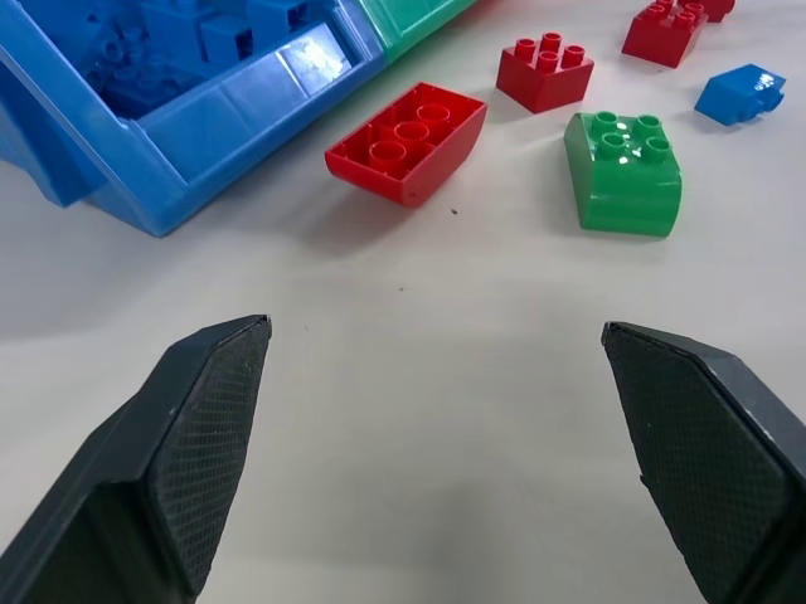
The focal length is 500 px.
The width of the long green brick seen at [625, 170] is 4.0 centimetres.
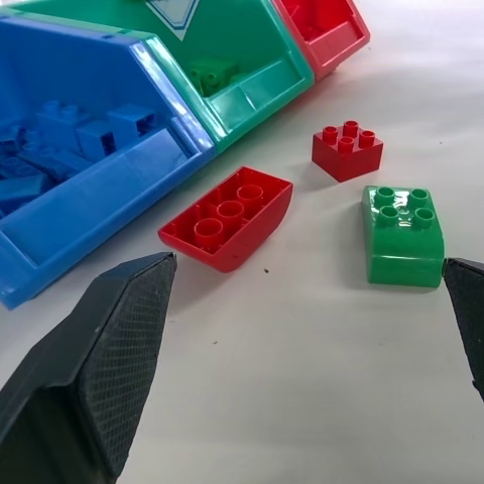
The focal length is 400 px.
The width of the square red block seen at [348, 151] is 4.1 centimetres.
